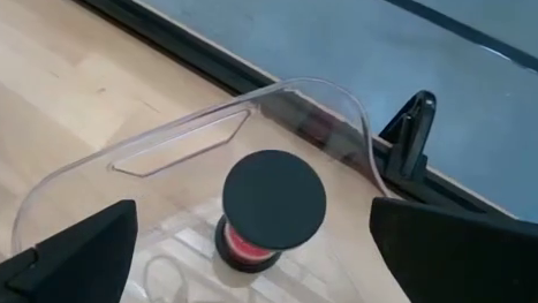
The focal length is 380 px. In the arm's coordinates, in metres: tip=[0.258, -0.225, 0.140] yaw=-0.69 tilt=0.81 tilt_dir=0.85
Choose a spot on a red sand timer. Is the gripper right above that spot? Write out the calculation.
Red sand timer: at (266, 214)
Spot straight below the gripper: (232, 283)
Error right in the picture: about 0.010 m
Error up in the picture: about 0.016 m
Picture right, in the arm's axes = (cos(yaw), sin(yaw)) = (cos(-0.69), sin(-0.69)) = (0.771, -0.637)
Picture up, in the arm's axes = (-sin(yaw), cos(yaw)) = (0.637, 0.771)
Move = error right * picture right + error up * picture up = 0.010 * (0.771, -0.637) + 0.016 * (0.637, 0.771) = (0.018, 0.006) m
New position = tip + move = (0.258, -0.225) + (0.018, 0.006) = (0.276, -0.219) m
Distance to move = sqrt(0.018^2 + 0.006^2) = 0.019 m
Lined up (within 0.02 m)? 0.019 < 0.02, so yes
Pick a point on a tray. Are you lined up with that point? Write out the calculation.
Tray: at (86, 177)
Spot straight below the gripper: (232, 283)
Error right in the picture: about -0.105 m
Error up in the picture: about 0.072 m
Picture right, in the arm's axes = (cos(yaw), sin(yaw)) = (cos(-0.69), sin(-0.69)) = (0.771, -0.637)
Picture up, in the arm's axes = (-sin(yaw), cos(yaw)) = (0.637, 0.771)
Move = error right * picture right + error up * picture up = -0.105 * (0.771, -0.637) + 0.072 * (0.637, 0.771) = (-0.035, 0.122) m
New position = tip + move = (0.258, -0.225) + (-0.035, 0.122) = (0.223, -0.103) m
Distance to move = sqrt((-0.035)^2 + 0.122^2) = 0.127 m
Lined up (within 0.02 m)? 0.127 >= 0.02, so no
